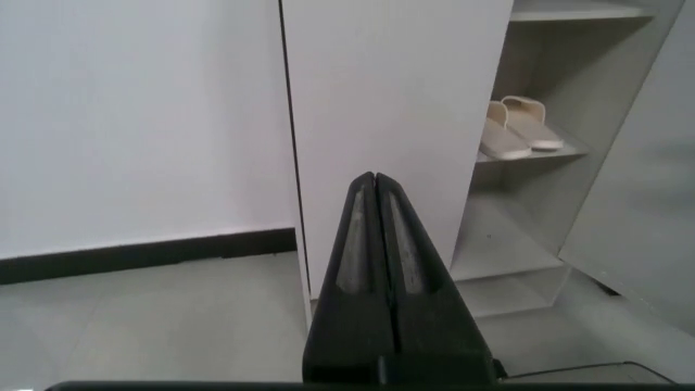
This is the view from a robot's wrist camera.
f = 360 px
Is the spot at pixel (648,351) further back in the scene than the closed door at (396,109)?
Yes
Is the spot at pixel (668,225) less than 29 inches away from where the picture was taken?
Yes
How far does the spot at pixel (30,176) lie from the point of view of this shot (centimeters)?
Looks like 47.8 centimeters.
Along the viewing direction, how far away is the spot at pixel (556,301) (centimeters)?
The camera is 54.5 centimeters from the spot at pixel (556,301).
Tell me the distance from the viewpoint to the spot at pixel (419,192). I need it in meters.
Somewhere near 0.370 meters.
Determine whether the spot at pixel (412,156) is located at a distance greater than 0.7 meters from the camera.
No
